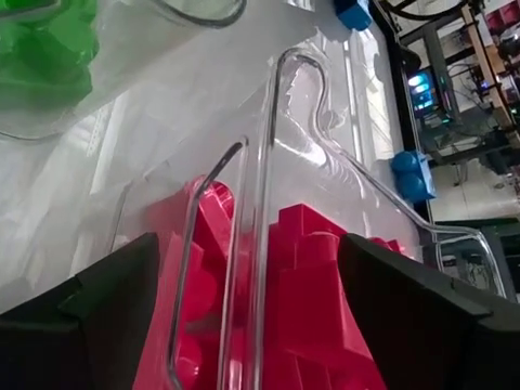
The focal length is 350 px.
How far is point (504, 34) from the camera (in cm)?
328.4
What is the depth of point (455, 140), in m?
3.353
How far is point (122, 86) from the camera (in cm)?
20.6
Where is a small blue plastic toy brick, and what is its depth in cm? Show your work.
Position in the image: (354, 20)
Edge pixels: (337, 15), (369, 15)
Apparent span = 369 - 337 = 32 px
Real span ≈ 4.8 cm
Distance = focal length · real span / apparent span = 350 · 4.8 / 32 = 52.5 cm
